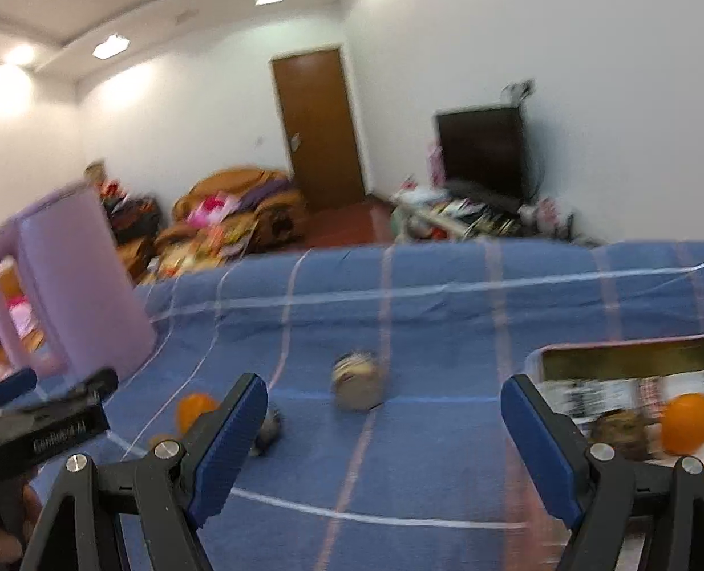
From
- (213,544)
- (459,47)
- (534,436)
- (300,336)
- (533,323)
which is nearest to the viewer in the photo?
(534,436)

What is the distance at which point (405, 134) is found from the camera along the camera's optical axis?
2837 mm

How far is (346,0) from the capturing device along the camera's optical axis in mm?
3152

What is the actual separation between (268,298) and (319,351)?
78mm

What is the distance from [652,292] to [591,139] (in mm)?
1184

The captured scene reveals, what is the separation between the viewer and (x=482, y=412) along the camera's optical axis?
0.20 m

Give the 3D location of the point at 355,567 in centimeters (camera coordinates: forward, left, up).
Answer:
(12.7, 0.2, -13.4)

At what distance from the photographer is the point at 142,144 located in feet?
11.49

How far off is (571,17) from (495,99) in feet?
2.27

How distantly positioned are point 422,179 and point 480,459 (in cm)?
280.6

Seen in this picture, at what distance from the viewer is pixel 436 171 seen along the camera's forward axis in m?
2.19

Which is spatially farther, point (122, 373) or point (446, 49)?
point (446, 49)

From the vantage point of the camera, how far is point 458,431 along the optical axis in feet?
0.64

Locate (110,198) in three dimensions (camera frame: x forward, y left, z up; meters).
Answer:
(3.229, 2.779, 0.972)

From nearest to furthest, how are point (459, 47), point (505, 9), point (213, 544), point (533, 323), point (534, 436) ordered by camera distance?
point (534, 436)
point (213, 544)
point (533, 323)
point (505, 9)
point (459, 47)

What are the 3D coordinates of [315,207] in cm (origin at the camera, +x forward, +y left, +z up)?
(430.5, 46.8, 97.7)

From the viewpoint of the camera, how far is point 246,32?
3.32m

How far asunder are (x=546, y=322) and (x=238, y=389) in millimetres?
217

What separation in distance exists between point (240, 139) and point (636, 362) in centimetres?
432.6

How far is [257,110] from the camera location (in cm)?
371.9

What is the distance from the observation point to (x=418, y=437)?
19.7 cm

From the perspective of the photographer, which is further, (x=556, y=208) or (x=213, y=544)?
(x=556, y=208)

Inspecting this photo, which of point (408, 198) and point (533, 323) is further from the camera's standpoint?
point (408, 198)
